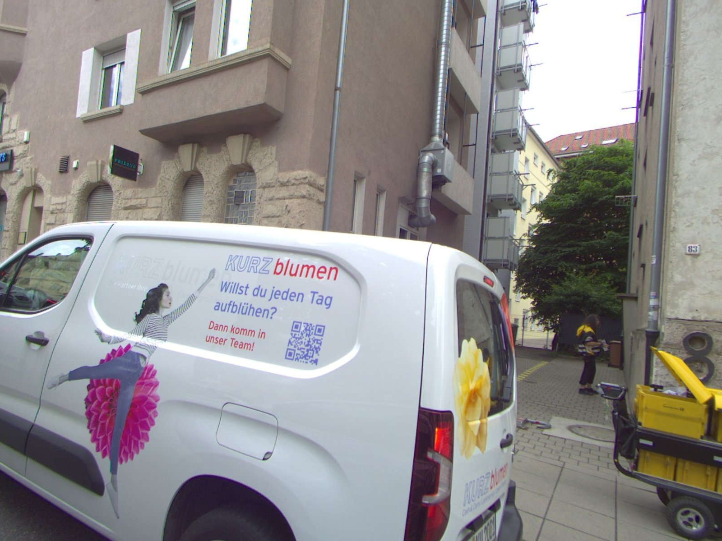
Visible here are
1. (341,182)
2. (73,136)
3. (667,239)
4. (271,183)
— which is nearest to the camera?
(667,239)

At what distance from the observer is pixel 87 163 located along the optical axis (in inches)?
435

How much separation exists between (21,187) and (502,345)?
15.4 m

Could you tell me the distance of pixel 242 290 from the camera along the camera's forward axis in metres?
1.93

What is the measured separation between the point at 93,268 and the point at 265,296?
3.96 ft

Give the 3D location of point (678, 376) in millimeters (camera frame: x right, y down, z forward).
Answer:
(3005, 976, 4388)

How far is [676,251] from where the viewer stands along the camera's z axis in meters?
5.09

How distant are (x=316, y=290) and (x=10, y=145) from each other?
636 inches

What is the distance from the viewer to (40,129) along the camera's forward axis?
41.2 feet

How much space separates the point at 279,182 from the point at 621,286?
61.3 ft

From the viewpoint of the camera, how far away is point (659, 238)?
6.82 meters

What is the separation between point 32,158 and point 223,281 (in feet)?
46.8

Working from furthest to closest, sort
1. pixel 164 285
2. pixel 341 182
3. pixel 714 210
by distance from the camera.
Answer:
pixel 341 182
pixel 714 210
pixel 164 285

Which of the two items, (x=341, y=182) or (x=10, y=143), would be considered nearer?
(x=341, y=182)

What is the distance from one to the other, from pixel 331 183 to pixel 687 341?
552cm

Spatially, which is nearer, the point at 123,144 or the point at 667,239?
the point at 667,239

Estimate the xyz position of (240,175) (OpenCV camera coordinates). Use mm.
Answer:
(-2404, -1815, 8739)

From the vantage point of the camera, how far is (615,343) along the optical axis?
54.3 ft

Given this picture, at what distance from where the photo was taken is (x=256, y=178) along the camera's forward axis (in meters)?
8.50

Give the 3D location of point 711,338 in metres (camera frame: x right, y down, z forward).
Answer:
(3.57, 0.68, 4.75)

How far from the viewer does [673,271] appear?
16.7ft

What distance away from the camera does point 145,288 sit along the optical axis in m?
2.22
